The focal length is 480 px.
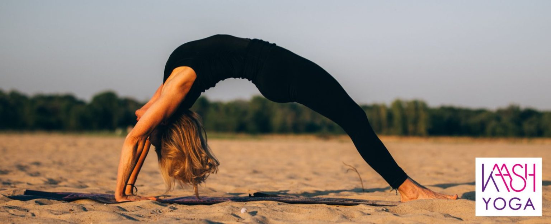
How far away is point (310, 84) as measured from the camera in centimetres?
318

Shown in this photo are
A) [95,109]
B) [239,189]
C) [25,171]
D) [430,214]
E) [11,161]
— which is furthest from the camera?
[95,109]

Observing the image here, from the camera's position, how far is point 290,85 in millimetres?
3166

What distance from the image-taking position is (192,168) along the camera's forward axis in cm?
371

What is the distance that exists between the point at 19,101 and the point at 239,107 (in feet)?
62.3

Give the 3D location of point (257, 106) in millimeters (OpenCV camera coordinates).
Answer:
(-1680, -482, 44469)

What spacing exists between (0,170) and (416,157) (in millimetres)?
9171

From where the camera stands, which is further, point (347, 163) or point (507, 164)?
point (347, 163)

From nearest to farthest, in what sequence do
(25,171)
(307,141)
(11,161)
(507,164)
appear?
(507,164) → (25,171) → (11,161) → (307,141)

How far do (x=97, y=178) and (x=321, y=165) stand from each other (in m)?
4.35

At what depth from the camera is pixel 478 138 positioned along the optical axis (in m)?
30.5

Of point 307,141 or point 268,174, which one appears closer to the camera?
point 268,174

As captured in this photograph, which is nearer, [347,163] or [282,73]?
[282,73]

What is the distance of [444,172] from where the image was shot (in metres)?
7.22

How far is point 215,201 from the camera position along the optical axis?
146 inches

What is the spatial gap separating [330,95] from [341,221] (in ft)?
2.79

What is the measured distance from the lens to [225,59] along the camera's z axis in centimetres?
323

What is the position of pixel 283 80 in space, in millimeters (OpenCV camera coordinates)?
(53, -206, 3143)

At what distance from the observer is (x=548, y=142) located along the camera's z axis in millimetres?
26656

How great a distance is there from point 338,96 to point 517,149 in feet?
57.4

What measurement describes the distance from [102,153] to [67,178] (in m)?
6.69

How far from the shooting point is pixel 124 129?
132 feet

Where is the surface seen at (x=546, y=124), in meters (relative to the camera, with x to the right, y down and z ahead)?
(17.97, 0.84, 31.75)
